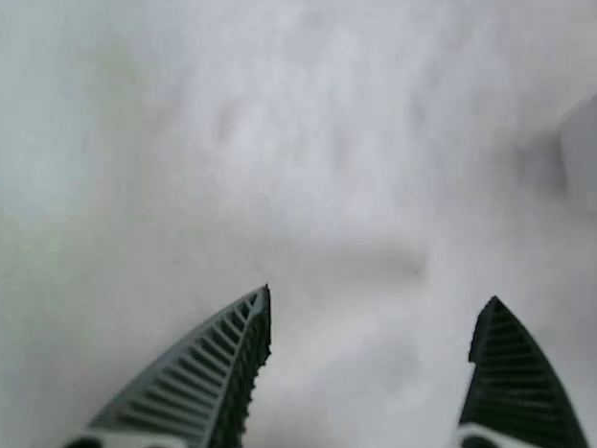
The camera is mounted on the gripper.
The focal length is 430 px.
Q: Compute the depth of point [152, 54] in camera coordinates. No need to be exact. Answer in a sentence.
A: Judging by eye, point [152, 54] is 145 mm from the camera.
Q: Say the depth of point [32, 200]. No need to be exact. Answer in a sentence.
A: The estimated depth of point [32, 200] from the camera is 152 mm.
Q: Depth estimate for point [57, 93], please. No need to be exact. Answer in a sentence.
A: The distance from the camera to point [57, 93] is 150 mm.
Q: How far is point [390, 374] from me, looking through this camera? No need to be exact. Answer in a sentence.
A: The distance between the lens and point [390, 374] is 137 mm.
